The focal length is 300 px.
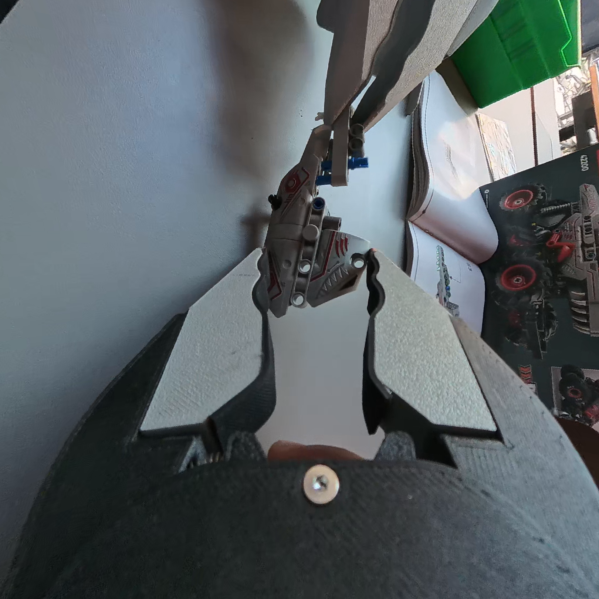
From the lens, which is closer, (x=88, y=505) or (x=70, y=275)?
(x=88, y=505)

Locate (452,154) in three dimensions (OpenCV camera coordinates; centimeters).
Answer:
(16.3, -15.5, 29.5)

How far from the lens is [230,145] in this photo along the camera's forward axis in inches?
6.28

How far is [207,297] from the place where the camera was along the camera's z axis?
0.10m

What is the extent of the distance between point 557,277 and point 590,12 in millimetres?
1627

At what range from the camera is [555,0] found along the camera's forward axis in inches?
9.82

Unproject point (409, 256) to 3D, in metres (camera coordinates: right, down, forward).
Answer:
(0.091, -0.036, 0.235)

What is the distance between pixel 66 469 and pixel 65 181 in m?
0.11

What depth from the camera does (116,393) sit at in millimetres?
73

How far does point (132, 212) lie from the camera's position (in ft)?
0.43

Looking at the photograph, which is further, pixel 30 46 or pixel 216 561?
pixel 30 46

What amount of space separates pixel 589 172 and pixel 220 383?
354 mm

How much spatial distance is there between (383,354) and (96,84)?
15.9 centimetres

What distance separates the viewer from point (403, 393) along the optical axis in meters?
0.07

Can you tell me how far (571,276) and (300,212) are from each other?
0.26 m

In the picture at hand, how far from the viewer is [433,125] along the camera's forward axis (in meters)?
0.28

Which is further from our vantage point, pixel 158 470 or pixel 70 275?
pixel 70 275

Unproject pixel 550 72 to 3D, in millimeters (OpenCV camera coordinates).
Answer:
(281, -254, 296)

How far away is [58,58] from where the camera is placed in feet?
0.39

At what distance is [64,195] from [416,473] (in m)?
0.15

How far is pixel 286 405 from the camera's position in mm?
164
